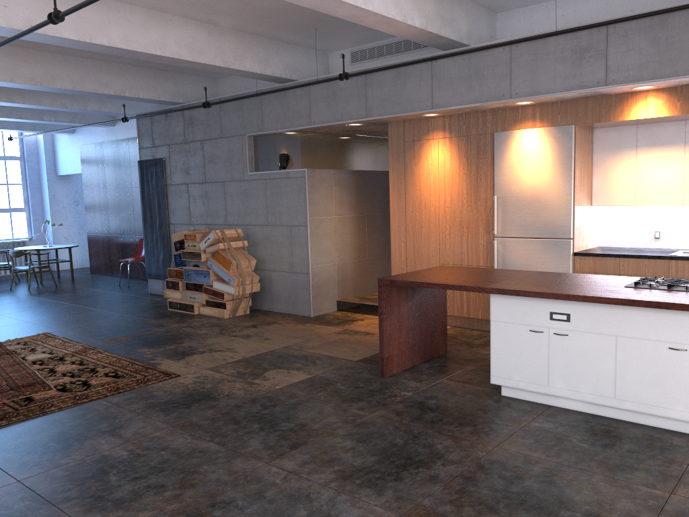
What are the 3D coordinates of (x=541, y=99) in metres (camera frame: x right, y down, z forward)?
(1.86, -1.86, 6.46)

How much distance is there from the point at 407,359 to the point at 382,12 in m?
3.40

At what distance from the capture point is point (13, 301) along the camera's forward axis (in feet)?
35.9

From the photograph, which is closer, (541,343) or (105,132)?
(541,343)

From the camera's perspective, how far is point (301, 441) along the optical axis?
4271 millimetres

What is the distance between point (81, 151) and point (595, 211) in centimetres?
1251

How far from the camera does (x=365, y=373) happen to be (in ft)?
19.2

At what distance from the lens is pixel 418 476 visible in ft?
12.1

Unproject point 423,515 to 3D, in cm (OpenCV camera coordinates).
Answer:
(29, 133, 324)

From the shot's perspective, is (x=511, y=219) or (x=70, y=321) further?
(x=70, y=321)

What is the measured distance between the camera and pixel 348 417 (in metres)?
4.71

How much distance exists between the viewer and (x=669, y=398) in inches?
166

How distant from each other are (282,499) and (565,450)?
6.24 ft

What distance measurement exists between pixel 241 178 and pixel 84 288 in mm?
5222

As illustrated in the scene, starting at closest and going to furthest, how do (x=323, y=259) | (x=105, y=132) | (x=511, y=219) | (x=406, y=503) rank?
(x=406, y=503), (x=511, y=219), (x=323, y=259), (x=105, y=132)

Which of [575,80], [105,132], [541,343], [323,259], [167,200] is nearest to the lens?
[541,343]

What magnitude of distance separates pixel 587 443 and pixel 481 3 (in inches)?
209

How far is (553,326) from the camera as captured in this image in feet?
15.4

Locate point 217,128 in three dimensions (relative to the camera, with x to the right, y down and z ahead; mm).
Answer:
(-2455, -2297, 9600)

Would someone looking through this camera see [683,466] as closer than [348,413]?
Yes

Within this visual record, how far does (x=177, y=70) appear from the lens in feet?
33.6

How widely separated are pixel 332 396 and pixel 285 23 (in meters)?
5.02

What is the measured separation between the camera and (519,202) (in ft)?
22.8
